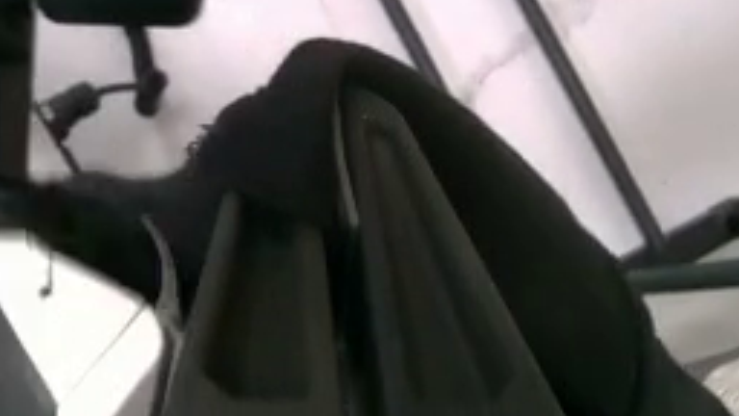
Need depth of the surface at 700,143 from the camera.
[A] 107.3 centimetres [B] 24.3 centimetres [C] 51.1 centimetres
A
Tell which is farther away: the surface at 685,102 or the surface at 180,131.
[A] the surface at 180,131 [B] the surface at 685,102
B
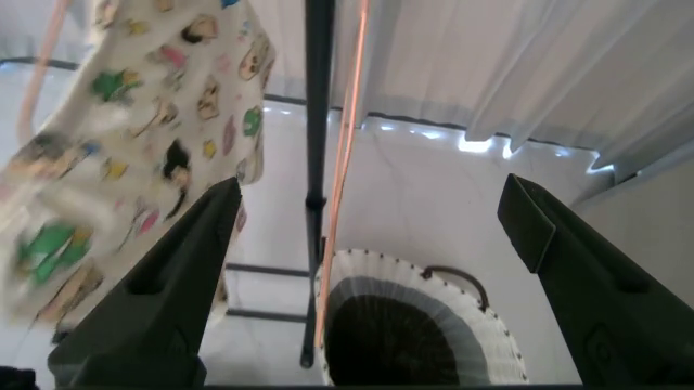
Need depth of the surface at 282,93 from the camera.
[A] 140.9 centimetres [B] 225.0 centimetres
A
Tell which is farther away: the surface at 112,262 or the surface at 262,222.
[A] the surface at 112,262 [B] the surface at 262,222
B
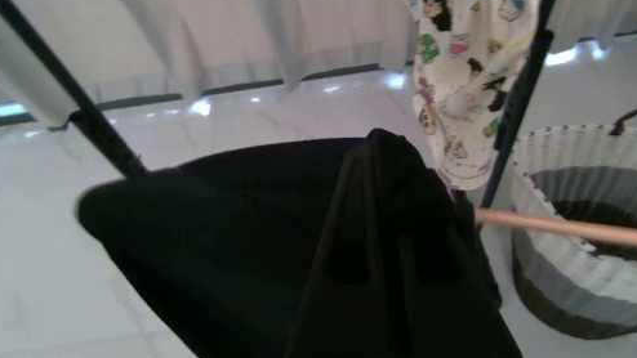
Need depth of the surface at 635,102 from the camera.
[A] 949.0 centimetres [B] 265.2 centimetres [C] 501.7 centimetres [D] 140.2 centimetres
D
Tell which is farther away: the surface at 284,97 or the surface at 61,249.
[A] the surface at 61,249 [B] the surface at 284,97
B
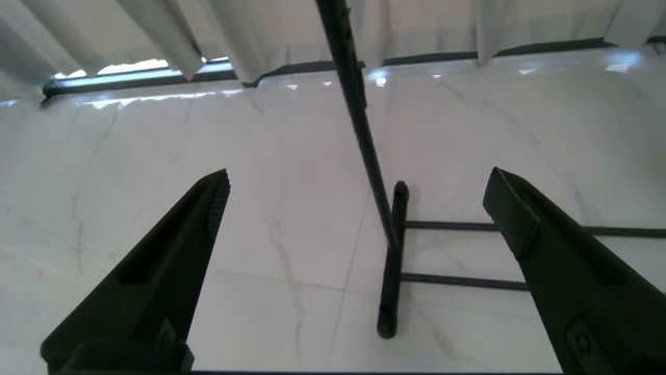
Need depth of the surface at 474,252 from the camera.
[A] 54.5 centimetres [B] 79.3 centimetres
B
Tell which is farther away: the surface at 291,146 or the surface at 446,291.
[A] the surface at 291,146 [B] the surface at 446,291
A
